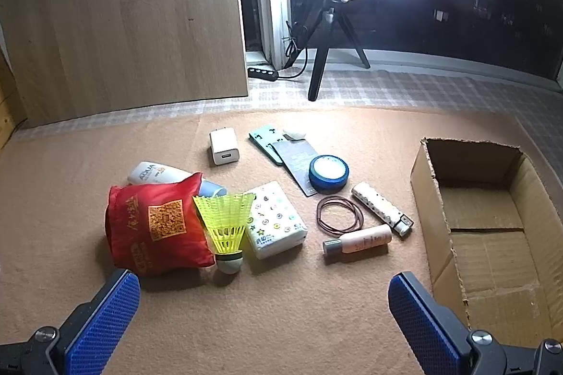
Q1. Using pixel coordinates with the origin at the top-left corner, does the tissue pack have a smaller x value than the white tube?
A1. no

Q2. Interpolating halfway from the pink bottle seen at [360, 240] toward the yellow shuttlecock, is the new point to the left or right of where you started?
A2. left

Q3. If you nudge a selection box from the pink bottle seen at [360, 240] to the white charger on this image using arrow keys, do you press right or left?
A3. left

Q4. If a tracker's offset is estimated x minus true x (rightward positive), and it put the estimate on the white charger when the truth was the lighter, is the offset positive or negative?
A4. negative

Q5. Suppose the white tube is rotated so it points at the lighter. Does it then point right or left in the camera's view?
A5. right

